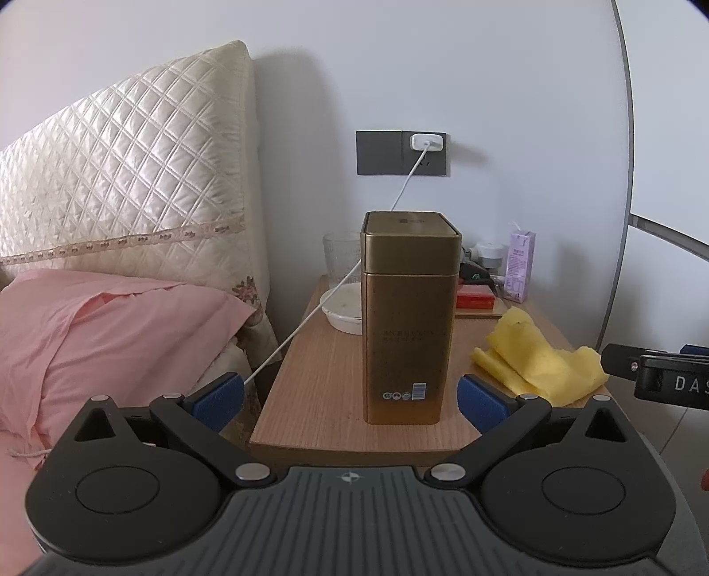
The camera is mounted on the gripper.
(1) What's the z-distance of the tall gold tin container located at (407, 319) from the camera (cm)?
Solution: Roughly 24.3 centimeters.
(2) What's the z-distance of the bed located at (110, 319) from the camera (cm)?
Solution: Roughly 32.1 centimeters.
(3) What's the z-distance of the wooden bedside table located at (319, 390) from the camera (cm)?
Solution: Roughly 34.5 centimeters.
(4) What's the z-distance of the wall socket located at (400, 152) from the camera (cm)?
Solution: Roughly 57.1 centimeters.
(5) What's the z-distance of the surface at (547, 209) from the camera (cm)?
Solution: Roughly 56.1 centimeters.
